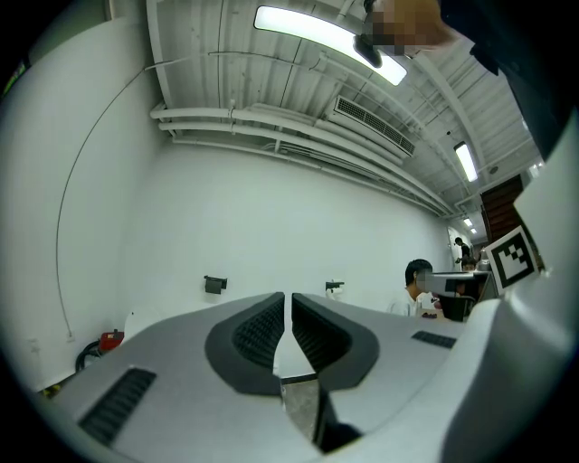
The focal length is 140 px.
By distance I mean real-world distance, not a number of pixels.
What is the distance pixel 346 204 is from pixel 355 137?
2.723ft

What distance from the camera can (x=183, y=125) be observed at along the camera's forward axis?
40.53 inches

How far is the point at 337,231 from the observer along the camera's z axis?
1540mm

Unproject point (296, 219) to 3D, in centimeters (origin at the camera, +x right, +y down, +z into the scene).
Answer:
(8.8, -10.5, 144.1)

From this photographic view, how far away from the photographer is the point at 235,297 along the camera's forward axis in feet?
3.51

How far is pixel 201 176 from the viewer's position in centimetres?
128.9

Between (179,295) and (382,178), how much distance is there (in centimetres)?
300.1

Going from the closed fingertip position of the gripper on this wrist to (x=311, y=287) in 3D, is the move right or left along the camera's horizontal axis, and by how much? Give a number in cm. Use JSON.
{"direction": "right", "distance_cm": 22.6}

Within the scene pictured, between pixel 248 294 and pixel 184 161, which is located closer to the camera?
pixel 248 294

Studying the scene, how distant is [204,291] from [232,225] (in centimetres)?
65.4

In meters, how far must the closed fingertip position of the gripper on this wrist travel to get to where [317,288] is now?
1.33

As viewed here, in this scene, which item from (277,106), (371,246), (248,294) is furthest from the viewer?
(371,246)

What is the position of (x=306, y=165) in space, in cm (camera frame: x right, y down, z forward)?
(23.0, -81.2, 161.3)

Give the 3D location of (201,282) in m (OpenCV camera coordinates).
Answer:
(-0.759, 0.470, 1.026)

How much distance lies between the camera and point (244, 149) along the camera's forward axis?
1.44 metres

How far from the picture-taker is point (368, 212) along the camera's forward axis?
1787 mm

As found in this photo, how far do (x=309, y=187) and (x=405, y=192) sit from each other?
208.3 cm

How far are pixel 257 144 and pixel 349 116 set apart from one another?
3.790 feet

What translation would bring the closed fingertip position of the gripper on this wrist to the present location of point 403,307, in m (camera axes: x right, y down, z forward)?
(0.733, 0.453, 0.528)

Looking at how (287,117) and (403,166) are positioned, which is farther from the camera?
(403,166)

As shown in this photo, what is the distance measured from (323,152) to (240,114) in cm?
97.8

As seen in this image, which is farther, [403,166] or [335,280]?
[403,166]

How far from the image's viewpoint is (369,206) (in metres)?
1.83

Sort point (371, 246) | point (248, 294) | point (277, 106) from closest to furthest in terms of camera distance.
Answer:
point (248, 294) < point (277, 106) < point (371, 246)

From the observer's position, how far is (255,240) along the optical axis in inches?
49.59

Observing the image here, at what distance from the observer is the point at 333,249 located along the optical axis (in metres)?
1.46

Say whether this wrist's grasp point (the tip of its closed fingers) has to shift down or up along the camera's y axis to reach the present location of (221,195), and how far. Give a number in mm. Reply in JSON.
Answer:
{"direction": "up", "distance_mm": 397}
